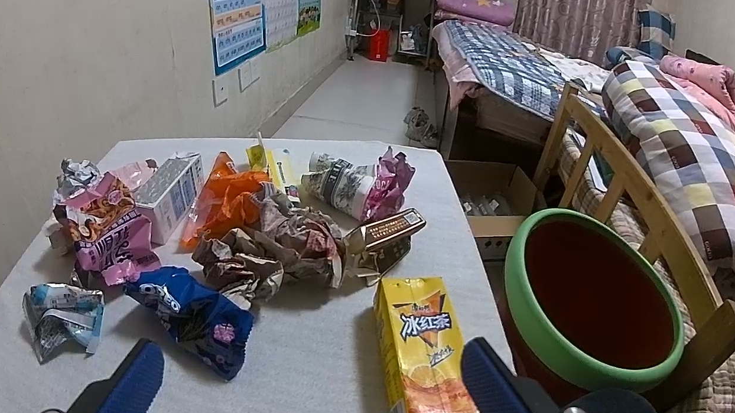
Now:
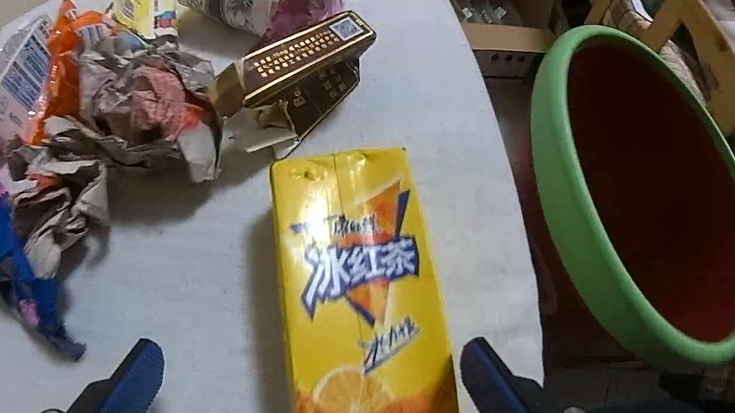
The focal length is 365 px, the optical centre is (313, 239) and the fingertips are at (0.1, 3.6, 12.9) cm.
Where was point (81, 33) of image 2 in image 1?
[262, 185]
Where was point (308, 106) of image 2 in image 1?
[385, 259]
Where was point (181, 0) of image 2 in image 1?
[303, 181]
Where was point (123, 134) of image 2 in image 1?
[297, 251]
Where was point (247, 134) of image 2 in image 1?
[354, 268]
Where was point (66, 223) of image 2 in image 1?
[252, 291]
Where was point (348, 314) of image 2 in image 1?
[421, 342]
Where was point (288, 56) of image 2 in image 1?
[385, 229]
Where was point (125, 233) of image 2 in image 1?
[272, 312]
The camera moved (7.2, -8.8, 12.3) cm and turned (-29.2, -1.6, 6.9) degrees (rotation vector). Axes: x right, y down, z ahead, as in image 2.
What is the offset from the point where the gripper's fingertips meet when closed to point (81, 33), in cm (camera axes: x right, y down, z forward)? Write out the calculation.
Same point in image 1: (262, 185)
Lens distortion: too large to triangulate
Estimated depth ≈ 14.5 cm
Right of the camera ≈ -12.7 cm
Down from the camera ≈ -11.3 cm
From the fingertips = (right, down, depth) − fingertips = (-12.7, -11.3, 14.5) − (0.1, 3.6, 12.9) = (-12.8, -14.9, 1.6) cm
Between the fingers? no
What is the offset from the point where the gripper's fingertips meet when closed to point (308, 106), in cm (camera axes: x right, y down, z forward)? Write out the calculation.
Same point in image 1: (385, 259)
Lens distortion: small
Without the rotation = (385, 259) rotated by (29.2, 1.6, -6.9) degrees = (395, 49)
Parallax in x = 395 − 308 = 87 px
Pixels from centre = 395 − 313 = 82 px
Depth = (focal length × move right − pixels from centre × move ahead) / parallax = (365 × 7.2 − 82 × 12.3) / 87 = (2628 − 1008.6) / 87 = 1619.4 / 87 = 18.6 cm
Right of the camera ≈ -0.2 cm
Down from the camera ≈ -7.1 cm
From the fingertips = (right, down, depth) − fingertips = (-0.2, -7.1, 18.6) − (0.1, 3.6, 12.9) = (-0.3, -10.7, 5.7) cm
Between the fingers? no
